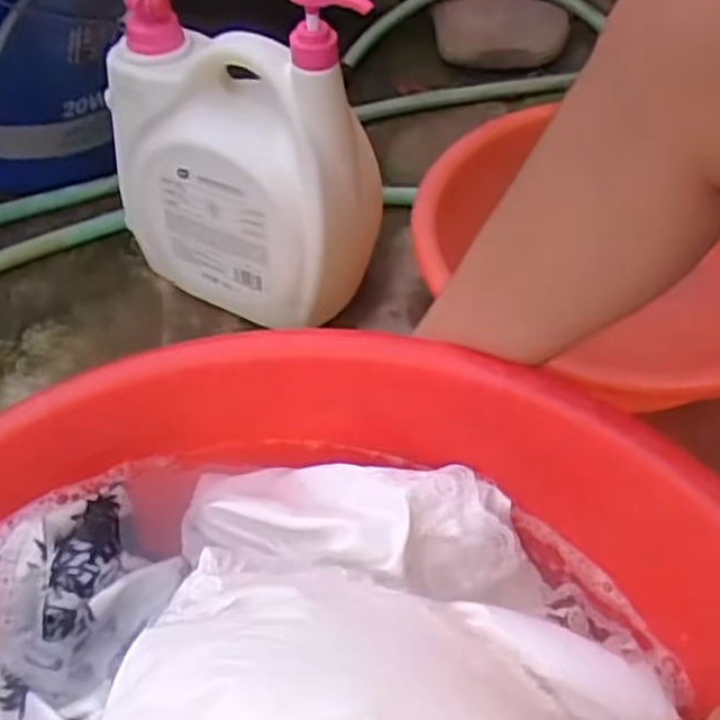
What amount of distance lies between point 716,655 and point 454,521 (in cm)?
16.7

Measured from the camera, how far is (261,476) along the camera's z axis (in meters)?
0.546

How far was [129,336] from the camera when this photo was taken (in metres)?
0.818

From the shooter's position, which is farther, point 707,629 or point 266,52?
point 266,52

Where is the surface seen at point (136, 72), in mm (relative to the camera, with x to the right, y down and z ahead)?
(-192, -247, 702)

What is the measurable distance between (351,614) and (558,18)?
0.879 m

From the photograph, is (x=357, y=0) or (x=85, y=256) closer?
(x=357, y=0)

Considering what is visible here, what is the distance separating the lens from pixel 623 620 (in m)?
0.513

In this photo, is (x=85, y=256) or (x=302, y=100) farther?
(x=85, y=256)

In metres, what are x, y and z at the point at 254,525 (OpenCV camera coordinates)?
(-0.068, 0.106, 0.527)

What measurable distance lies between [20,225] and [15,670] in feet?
1.882

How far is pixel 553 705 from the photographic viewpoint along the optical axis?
47.8 centimetres

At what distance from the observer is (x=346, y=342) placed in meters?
0.534

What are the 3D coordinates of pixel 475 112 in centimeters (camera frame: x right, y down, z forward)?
(14.7, -31.4, 103.5)

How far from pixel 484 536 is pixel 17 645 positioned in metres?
0.287

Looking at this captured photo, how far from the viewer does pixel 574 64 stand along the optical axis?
42.01 inches

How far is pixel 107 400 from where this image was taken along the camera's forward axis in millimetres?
518

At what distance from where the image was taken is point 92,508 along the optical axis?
20.46 inches

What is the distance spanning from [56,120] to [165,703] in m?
0.673

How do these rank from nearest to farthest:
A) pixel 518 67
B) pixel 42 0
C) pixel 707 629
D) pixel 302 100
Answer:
pixel 707 629 < pixel 302 100 < pixel 42 0 < pixel 518 67

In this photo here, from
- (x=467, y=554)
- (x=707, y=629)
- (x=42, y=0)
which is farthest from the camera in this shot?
(x=42, y=0)

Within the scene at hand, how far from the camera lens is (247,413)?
551 millimetres

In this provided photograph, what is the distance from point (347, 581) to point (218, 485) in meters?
0.109
